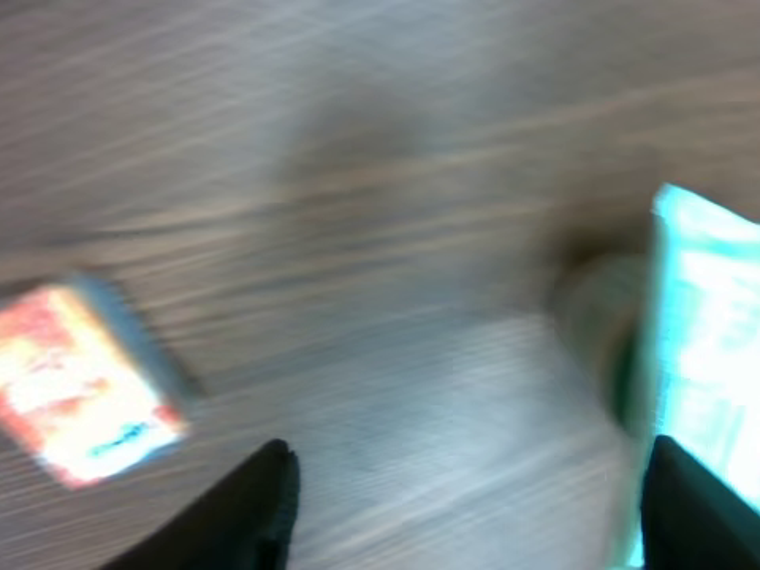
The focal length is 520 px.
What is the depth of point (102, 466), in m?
0.206
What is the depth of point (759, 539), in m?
0.061
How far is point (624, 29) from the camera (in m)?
0.209
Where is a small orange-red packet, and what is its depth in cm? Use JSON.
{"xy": [64, 380], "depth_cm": 19.2}
